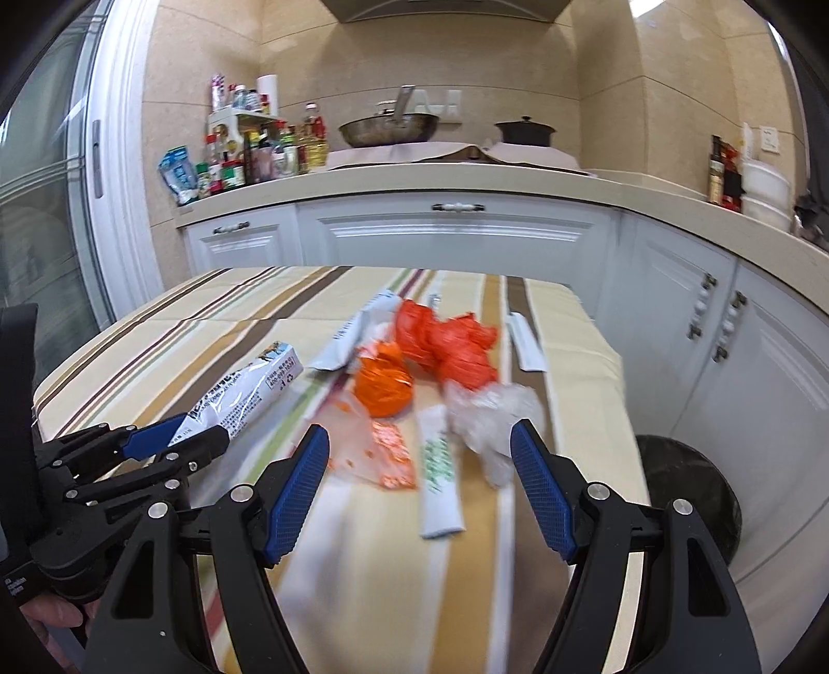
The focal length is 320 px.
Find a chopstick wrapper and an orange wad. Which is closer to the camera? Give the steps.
Chopstick wrapper: at (439, 477), depth ≈ 15.9 cm
Orange wad: at (384, 387), depth ≈ 19.9 cm
Compare the depths: 15.9 < 19.9
Answer: chopstick wrapper
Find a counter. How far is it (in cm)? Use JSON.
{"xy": [467, 182], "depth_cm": 61.9}
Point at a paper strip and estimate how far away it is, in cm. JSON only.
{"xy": [526, 345], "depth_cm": 27.8}
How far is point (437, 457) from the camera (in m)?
0.171
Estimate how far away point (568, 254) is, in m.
0.695
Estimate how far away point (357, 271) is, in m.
0.506
